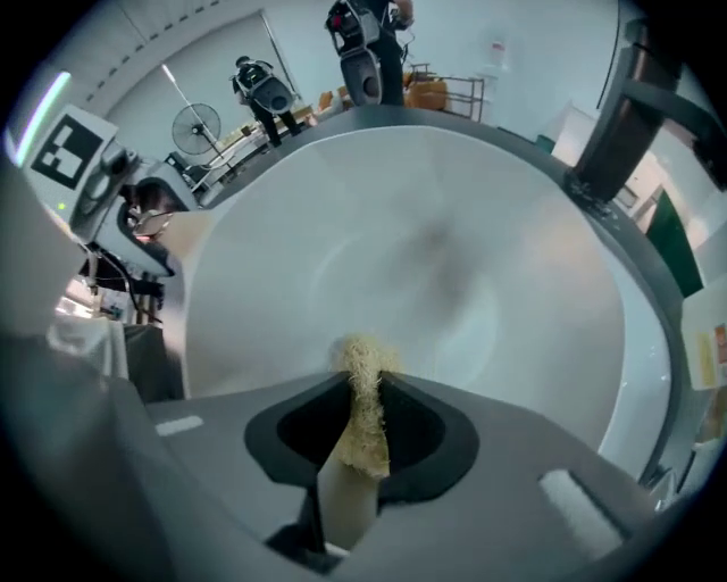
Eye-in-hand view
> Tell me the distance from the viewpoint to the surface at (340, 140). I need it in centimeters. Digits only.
13.4
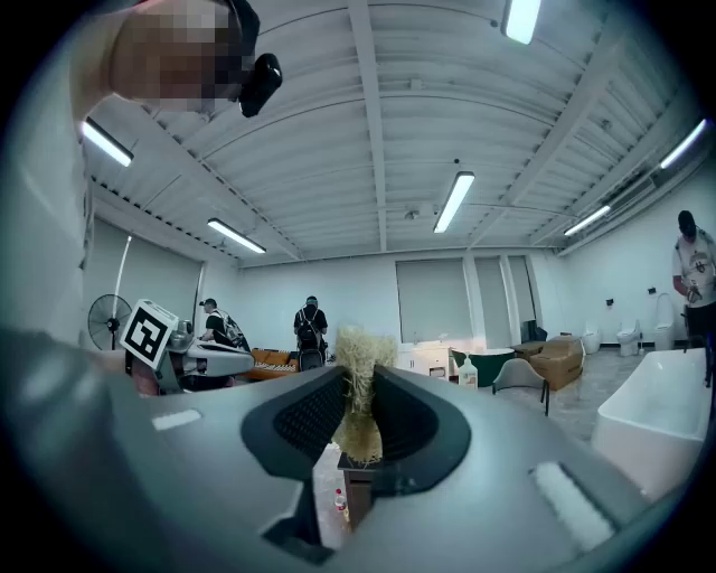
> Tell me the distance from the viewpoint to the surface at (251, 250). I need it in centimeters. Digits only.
340.8
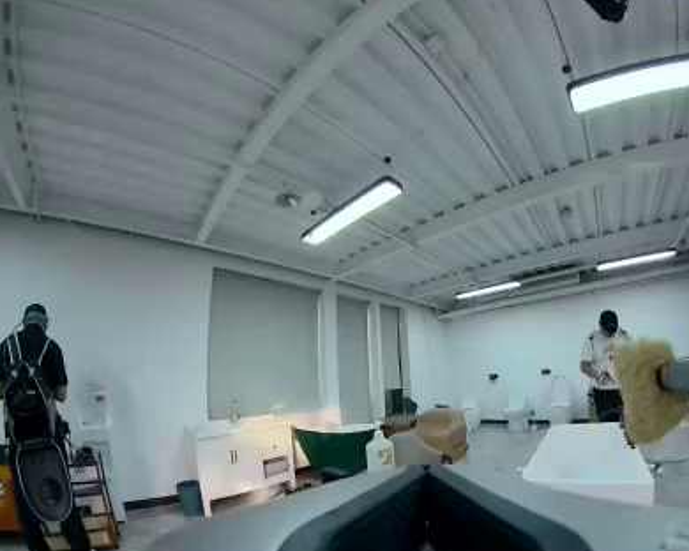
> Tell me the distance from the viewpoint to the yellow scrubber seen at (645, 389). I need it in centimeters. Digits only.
11.3
